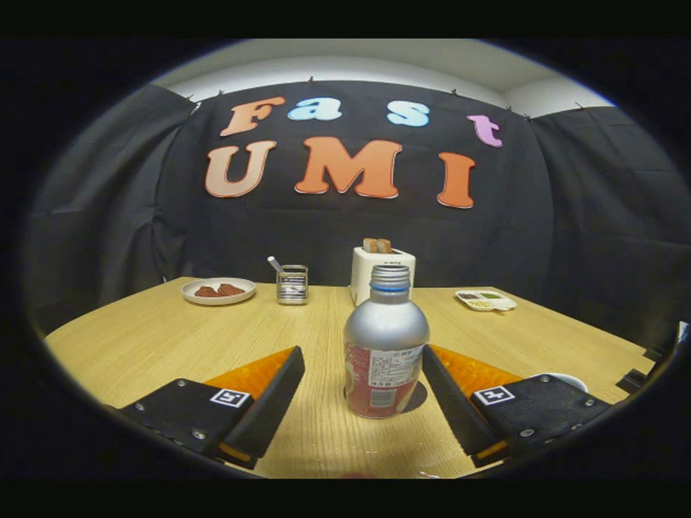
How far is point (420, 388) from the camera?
215mm

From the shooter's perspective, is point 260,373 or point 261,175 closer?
point 260,373

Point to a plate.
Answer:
(218,291)

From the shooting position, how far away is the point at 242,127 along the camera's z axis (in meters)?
0.671

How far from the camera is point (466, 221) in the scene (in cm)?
68.9

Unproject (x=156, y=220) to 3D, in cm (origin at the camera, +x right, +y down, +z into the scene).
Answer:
(-72.2, -17.8, 67.2)

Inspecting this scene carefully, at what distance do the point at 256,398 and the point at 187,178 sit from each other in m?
0.930

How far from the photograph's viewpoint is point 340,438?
0.147 m

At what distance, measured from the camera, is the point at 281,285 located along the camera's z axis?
50.6 cm

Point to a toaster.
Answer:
[366,276]

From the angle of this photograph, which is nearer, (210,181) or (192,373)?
(192,373)

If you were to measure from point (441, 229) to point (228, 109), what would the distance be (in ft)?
3.114

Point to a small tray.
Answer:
(485, 298)

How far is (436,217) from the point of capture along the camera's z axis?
69.2cm

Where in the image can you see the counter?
(140, 345)

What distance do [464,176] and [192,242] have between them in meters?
1.002

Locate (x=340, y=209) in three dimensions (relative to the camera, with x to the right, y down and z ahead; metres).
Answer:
(-0.015, -0.171, 0.699)

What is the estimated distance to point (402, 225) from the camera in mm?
703

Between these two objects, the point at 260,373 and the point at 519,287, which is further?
the point at 519,287

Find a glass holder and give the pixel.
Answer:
(292, 284)

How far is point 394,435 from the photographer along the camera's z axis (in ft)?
0.484

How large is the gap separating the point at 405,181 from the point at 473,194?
237mm
